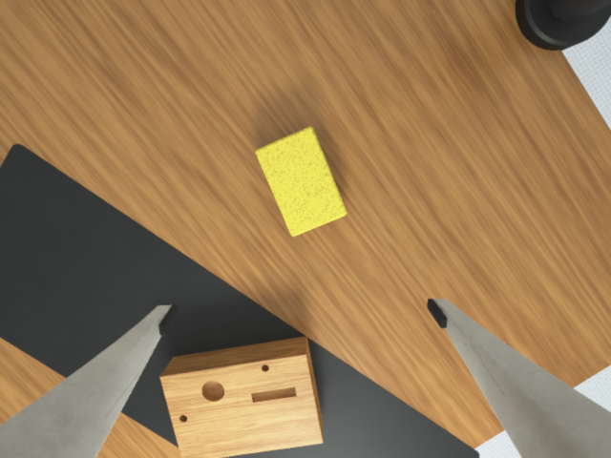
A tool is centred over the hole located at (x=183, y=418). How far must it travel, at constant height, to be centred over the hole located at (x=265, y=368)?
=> 4.6 in
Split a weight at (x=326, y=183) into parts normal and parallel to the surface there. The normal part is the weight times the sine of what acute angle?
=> 90°
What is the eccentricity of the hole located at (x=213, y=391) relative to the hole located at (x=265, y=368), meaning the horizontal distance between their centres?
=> 2.6 in
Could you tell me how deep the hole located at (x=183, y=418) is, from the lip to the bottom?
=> 0.4 in
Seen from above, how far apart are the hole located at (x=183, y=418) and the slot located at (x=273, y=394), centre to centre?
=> 4.3 in
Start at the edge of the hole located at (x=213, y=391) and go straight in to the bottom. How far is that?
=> 0.4 in
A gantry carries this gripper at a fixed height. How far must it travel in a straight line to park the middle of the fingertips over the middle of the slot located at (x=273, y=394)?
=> 8.5 in
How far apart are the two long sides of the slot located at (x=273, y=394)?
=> 0.5 in
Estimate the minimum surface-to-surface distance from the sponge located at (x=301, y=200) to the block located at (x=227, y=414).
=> 5.1 in
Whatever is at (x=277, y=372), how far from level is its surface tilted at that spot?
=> 0°
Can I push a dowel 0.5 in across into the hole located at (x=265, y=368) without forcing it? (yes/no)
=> no
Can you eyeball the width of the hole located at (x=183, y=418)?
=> 0.4 in
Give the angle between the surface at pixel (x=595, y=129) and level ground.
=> 0°
